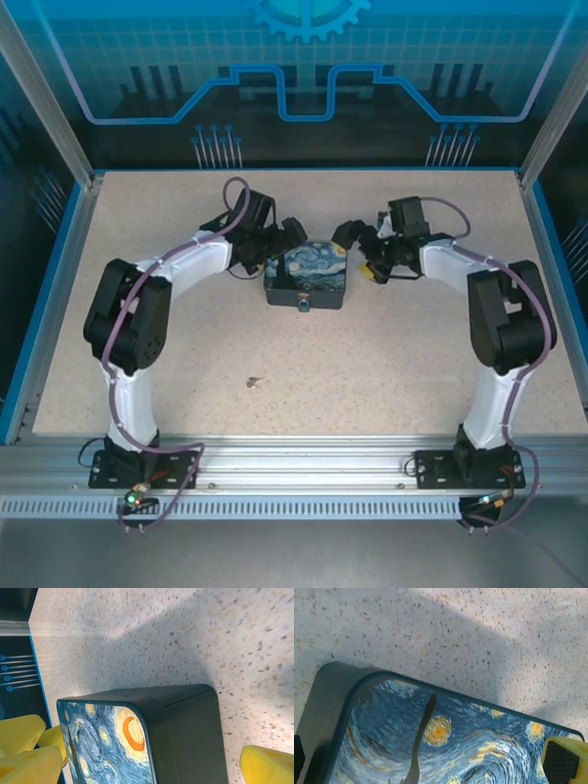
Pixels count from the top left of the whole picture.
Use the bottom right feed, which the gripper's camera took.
How close are the fingertips to the lid at x=455, y=760, distance-wise? Answer in centimeters. A rough figure will do.
Answer:
2 cm
